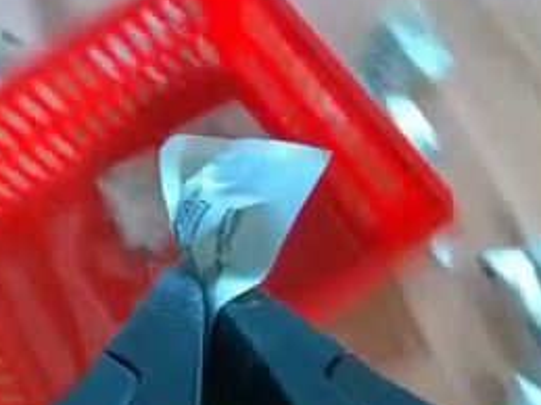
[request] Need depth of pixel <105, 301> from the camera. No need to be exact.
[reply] 23 centimeters
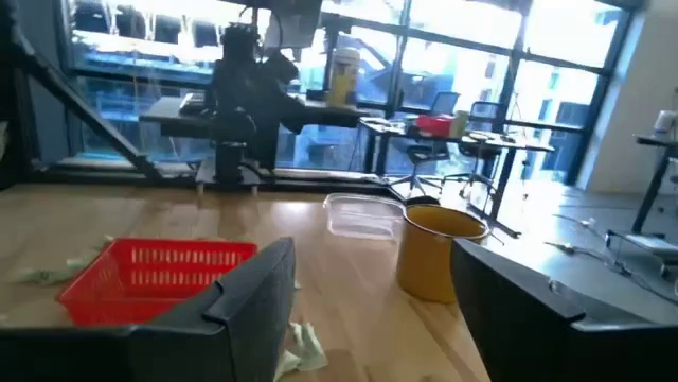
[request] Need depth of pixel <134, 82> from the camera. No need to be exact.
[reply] 323 centimeters
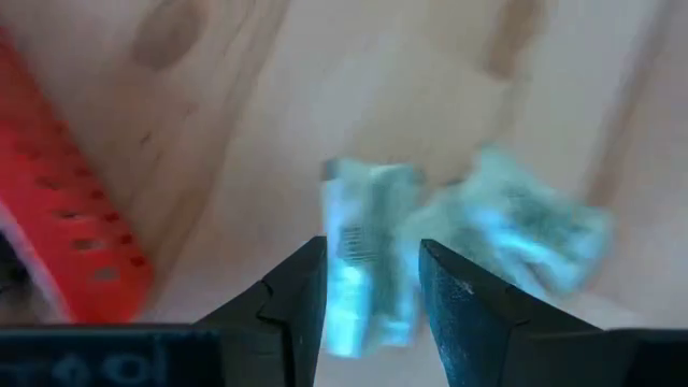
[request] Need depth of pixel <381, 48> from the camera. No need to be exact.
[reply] 12 centimeters
